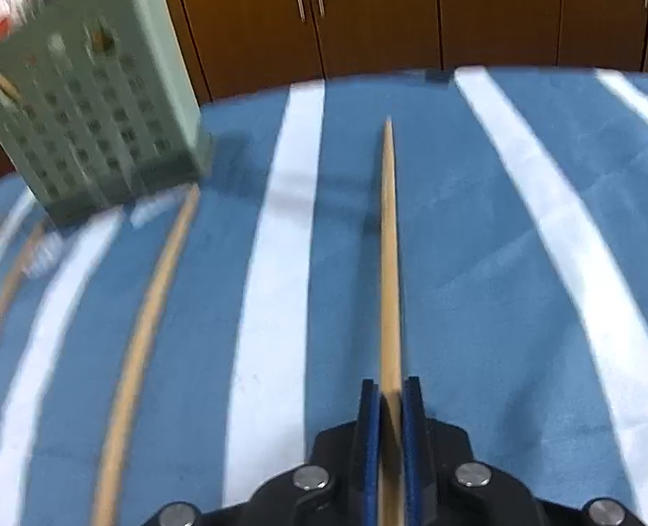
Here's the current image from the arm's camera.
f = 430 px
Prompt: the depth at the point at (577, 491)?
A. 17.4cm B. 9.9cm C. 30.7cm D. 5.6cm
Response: B.

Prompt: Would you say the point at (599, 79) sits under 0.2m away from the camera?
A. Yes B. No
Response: B.

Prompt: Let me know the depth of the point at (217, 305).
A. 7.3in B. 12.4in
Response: A.

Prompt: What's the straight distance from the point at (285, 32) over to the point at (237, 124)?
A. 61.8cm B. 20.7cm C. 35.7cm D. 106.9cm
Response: D.

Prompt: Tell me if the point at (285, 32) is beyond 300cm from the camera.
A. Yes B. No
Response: B.

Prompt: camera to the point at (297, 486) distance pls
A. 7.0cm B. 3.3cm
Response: A.

